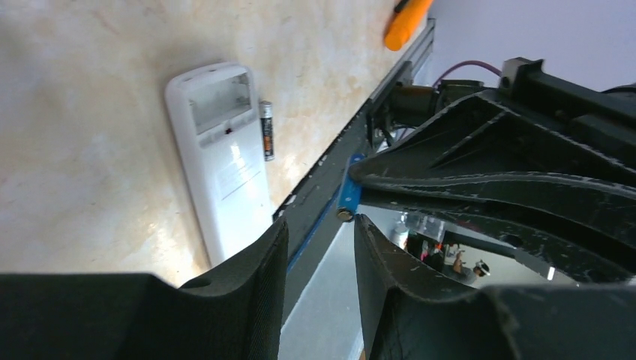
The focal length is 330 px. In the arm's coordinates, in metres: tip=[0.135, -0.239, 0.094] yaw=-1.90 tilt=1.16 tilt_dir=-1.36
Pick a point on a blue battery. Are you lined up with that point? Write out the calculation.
Blue battery: at (349, 194)
Going straight down, the gripper lands at: (212, 193)
Error right in the picture ≈ 0.016 m
Error up in the picture ≈ 0.009 m
Picture right, in the arm's axes = (cos(yaw), sin(yaw)) = (cos(-1.90), sin(-1.90)) = (-0.323, -0.946)
Picture up, in the arm's axes = (-sin(yaw), cos(yaw)) = (0.946, -0.323)
Move = error right · picture right + error up · picture up = 0.016 · (-0.323, -0.946) + 0.009 · (0.946, -0.323) = (0.003, -0.018) m
Goal = tip + move = (0.135, -0.239) + (0.003, -0.018) = (0.138, -0.257) m
Distance to move = √(0.003² + (-0.018)²) = 0.018 m
Lined up (within 0.02 m)? 0.018 < 0.02, so yes
